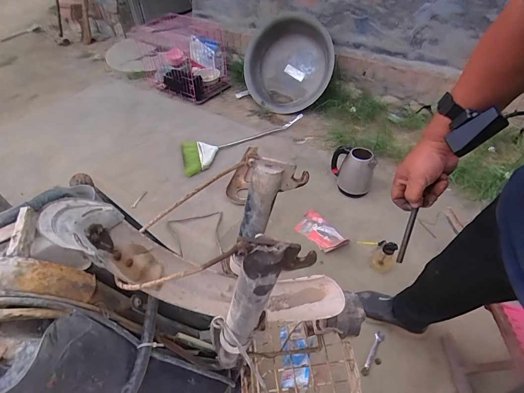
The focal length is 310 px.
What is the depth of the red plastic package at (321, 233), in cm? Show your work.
Edges: (305, 213), (345, 244)
True span ≈ 21.9 cm
Span in the image = √((345 − 305)² + (244 − 213)²) = 51 px
Distance from the camera = focal length × true span ÷ span in the image = 310 × 21.9 ÷ 51 = 133.1 cm
